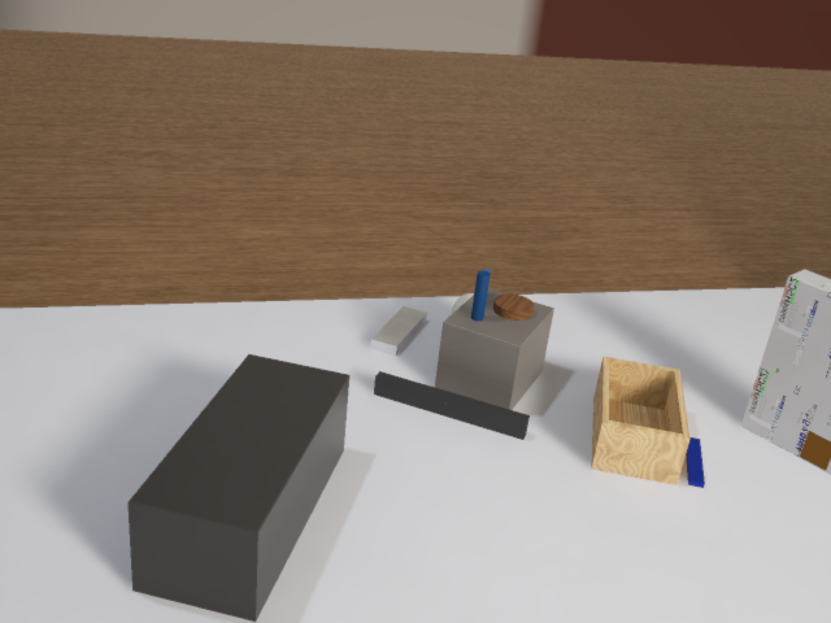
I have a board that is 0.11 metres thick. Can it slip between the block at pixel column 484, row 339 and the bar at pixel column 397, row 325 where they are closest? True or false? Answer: false
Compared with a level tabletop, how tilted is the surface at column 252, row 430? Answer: roughly 0°
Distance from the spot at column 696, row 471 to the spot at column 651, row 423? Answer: roughly 0.07 metres
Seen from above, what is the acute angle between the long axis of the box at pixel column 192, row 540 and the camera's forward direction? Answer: roughly 10°
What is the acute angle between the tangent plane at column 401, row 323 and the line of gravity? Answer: roughly 90°
